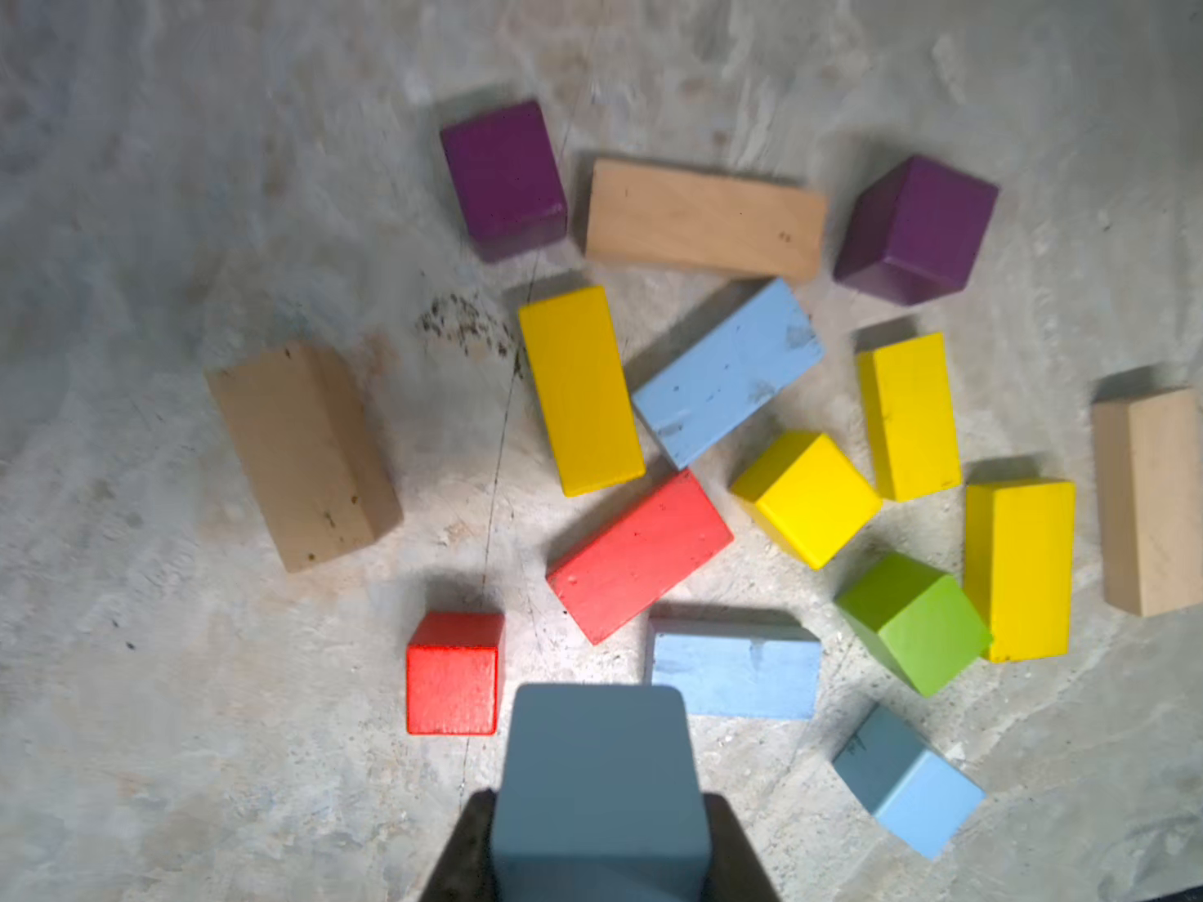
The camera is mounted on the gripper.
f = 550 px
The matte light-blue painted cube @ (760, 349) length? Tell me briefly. Approximately 61 millimetres.
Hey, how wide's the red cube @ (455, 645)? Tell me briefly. roughly 29 millimetres
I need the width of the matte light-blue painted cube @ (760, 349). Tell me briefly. It's about 29 millimetres across.
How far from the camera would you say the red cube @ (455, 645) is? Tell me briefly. It's roughly 175 millimetres from the lens.
